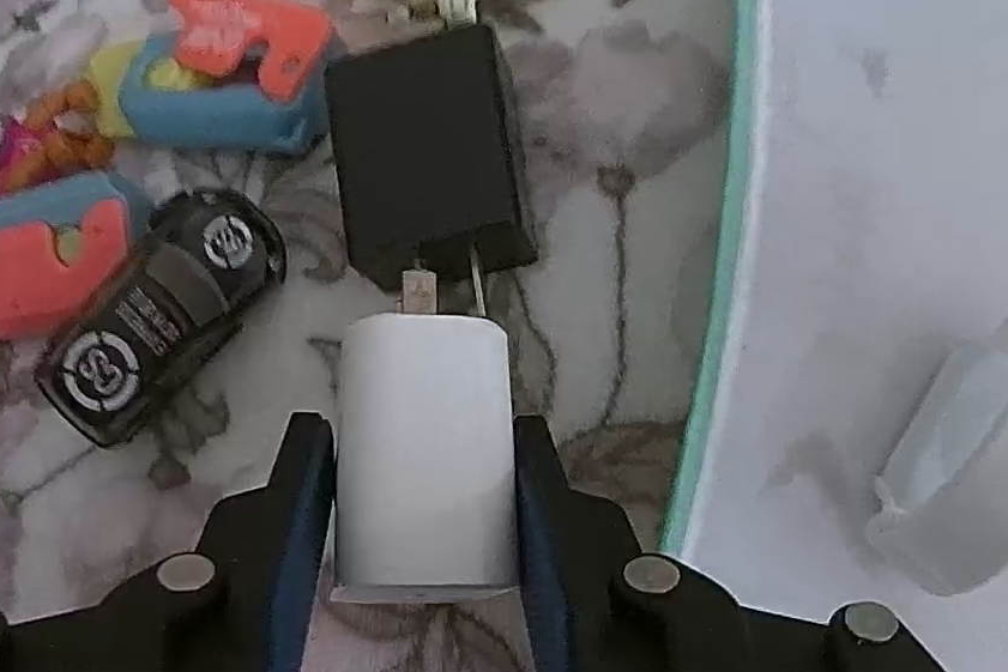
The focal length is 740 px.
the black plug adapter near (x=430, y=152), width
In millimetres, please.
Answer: 40 mm
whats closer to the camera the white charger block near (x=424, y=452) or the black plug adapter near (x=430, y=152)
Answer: the white charger block
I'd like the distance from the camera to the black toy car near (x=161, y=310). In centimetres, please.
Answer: 16.1 cm
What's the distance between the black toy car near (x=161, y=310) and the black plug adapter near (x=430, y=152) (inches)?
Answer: 2.8 in
